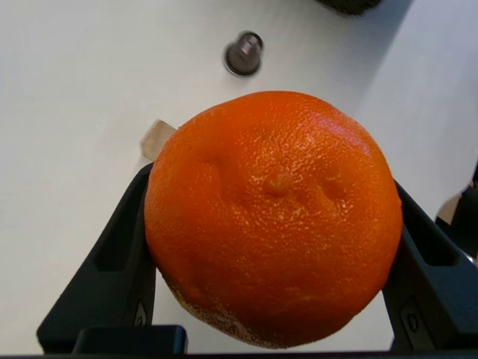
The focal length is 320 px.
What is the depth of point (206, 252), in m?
0.069
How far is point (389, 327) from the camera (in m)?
0.275
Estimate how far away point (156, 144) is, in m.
0.235
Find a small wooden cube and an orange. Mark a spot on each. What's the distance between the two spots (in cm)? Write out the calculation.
Small wooden cube: pixel (155, 139), depth ≈ 23.5 cm
Orange: pixel (272, 215), depth ≈ 6.7 cm
Offset across the image ≈ 7.9 cm
Depth offset = 23.5 - 6.7 = 16.8 cm
Straight-line distance = sqrt(offset across the image^2 + depth offset^2) = sqrt(7.9^2 + 16.8^2) = 18.6 cm
